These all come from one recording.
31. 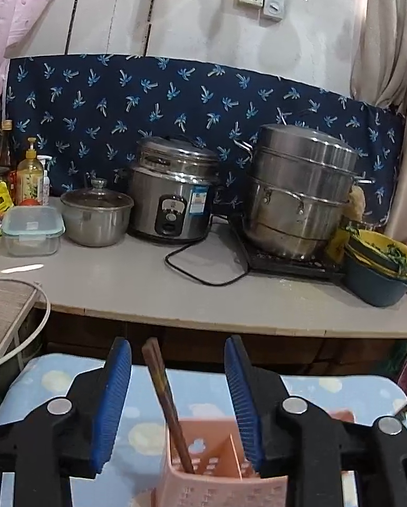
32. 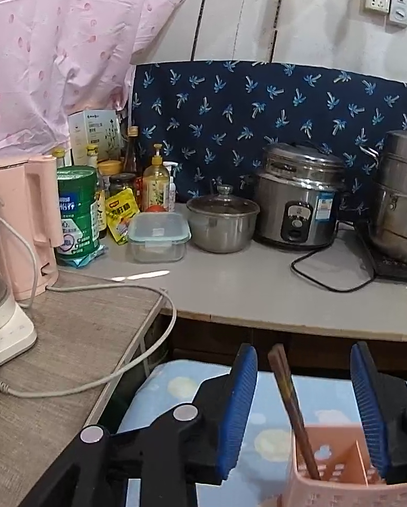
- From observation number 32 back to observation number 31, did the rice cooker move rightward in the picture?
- no
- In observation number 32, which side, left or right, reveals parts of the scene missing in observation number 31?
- left
